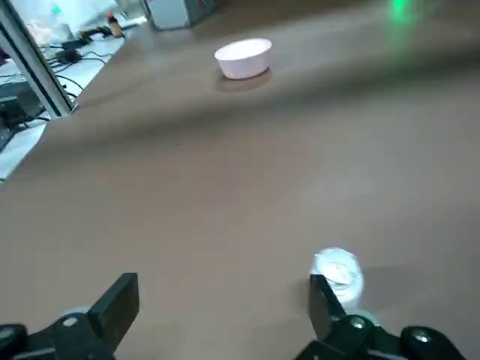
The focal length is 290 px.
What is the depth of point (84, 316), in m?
0.10
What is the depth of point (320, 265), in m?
0.19
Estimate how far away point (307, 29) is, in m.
0.78
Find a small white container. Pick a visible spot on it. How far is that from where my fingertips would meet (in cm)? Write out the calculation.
Where the fingertips would meet: at (225, 278), depth ≈ 15.6 cm
Small white container: at (244, 61), depth ≈ 56.6 cm
Ahead = object depth - fingertip depth = 56.6 - 15.6 = 41.0 cm
Right of the fingertips ≈ 1.4 cm
Down from the fingertips ≈ -28.9 cm
Total distance = √(ahead² + right² + down²) = √(41.0² + 1.4² + (-28.9)²) = 50.2 cm
